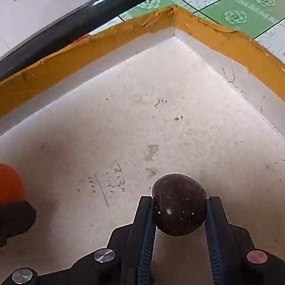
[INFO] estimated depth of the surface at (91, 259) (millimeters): 79
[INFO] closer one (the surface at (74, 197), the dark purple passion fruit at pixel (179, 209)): dark purple passion fruit at pixel (179, 209)
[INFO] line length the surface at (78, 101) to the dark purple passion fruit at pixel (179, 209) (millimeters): 112
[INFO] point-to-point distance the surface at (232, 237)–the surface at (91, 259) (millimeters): 48
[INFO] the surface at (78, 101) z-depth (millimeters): 186
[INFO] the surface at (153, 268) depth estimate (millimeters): 130
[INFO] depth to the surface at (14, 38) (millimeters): 1461
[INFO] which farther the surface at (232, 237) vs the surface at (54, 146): surface at (54, 146)
